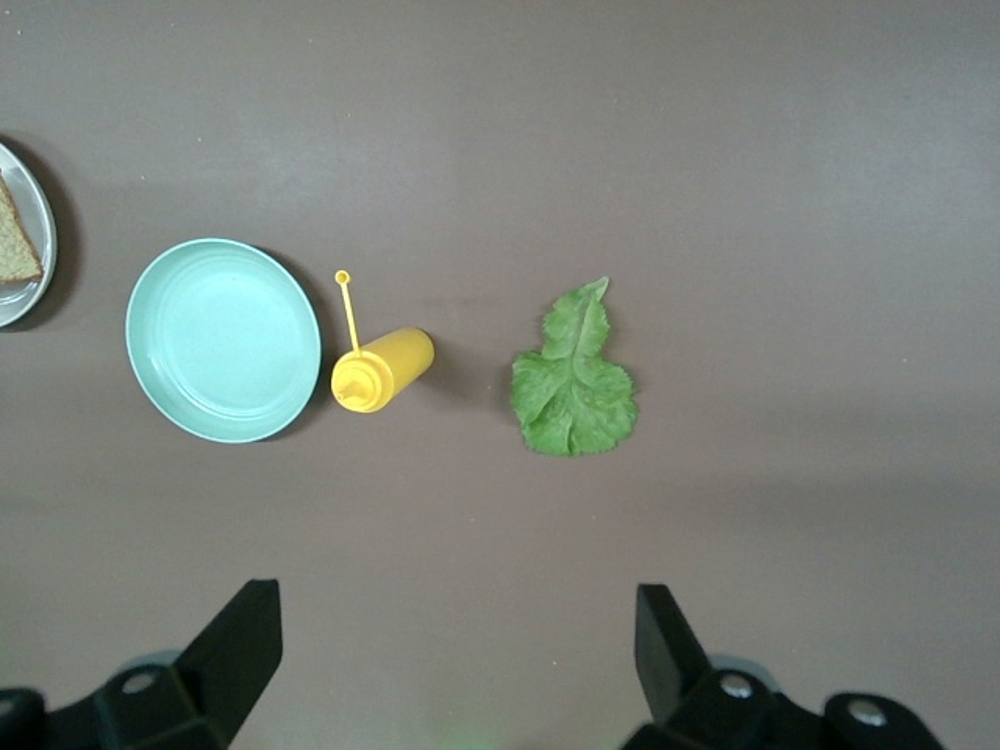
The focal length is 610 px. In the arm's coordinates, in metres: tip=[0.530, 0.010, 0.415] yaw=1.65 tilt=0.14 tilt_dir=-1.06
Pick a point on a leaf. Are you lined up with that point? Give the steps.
Leaf: at (571, 397)
Spot straight below the gripper: (541, 367)
Error right in the picture ≈ 0.027 m
Error up in the picture ≈ -0.029 m
Picture right, in the arm's axes = (cos(yaw), sin(yaw)) = (cos(1.65), sin(1.65)) = (-0.079, 0.997)
Picture up, in the arm's axes = (-sin(yaw), cos(yaw)) = (-0.997, -0.079)
Move = error right × picture right + error up × picture up = 0.027 × (-0.079, 0.997) + (-0.029) × (-0.997, -0.079) = (0.027, 0.029) m
New position = tip + move = (0.530, 0.010) + (0.027, 0.029) = (0.557, 0.039) m
Length of the move = √(0.027² + 0.029²) = 0.040 m
Lined up (within 0.02 m)? 0.040 ≥ 0.02, so no
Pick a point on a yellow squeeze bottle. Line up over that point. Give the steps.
Yellow squeeze bottle: at (372, 374)
Spot straight below the gripper: (541, 367)
Error right in the picture ≈ -0.114 m
Error up in the picture ≈ 0.016 m
Picture right, in the arm's axes = (cos(yaw), sin(yaw)) = (cos(1.65), sin(1.65)) = (-0.079, 0.997)
Picture up, in the arm's axes = (-sin(yaw), cos(yaw)) = (-0.997, -0.079)
Move = error right × picture right + error up × picture up = -0.114 × (-0.079, 0.997) + 0.016 × (-0.997, -0.079) = (-0.007, -0.115) m
New position = tip + move = (0.530, 0.010) + (-0.007, -0.115) = (0.523, -0.105) m
Length of the move = √((-0.007)² + (-0.115)²) = 0.115 m
Lined up to begin with (within 0.02 m)? 0.115 ≥ 0.02, so no
